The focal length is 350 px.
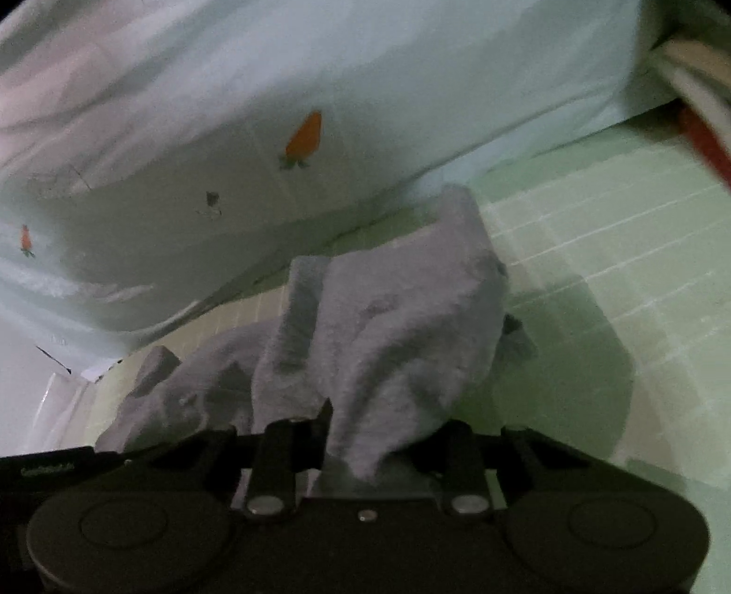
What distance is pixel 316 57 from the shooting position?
0.25 metres

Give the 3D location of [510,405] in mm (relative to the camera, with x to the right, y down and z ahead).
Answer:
(95, 71, 208)

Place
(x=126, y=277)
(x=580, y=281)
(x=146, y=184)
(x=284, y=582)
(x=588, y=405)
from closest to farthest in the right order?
(x=284, y=582)
(x=588, y=405)
(x=580, y=281)
(x=146, y=184)
(x=126, y=277)

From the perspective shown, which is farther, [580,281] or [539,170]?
[539,170]

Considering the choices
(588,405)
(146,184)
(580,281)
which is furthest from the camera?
(146,184)

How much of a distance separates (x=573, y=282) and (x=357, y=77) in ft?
0.84

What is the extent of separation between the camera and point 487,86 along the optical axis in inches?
11.64

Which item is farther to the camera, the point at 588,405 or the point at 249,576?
the point at 588,405

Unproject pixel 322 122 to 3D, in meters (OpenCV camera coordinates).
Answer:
(-0.042, -0.171, 0.310)

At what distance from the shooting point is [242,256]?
0.44 metres

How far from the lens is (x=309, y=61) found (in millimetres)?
251

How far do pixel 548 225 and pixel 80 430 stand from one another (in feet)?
2.78

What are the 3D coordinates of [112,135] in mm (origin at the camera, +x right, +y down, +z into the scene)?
(-261, -172, 261)

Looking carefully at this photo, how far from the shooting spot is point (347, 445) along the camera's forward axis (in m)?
0.09

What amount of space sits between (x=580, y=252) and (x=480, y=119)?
0.597ft

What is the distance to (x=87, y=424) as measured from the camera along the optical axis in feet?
1.61

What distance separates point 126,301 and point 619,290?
25.44 inches

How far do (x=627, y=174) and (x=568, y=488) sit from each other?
0.39 meters

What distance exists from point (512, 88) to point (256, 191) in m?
0.30

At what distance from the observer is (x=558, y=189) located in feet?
1.05

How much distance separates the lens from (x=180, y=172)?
32.8cm

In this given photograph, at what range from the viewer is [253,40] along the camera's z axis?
227 millimetres

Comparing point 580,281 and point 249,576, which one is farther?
point 580,281
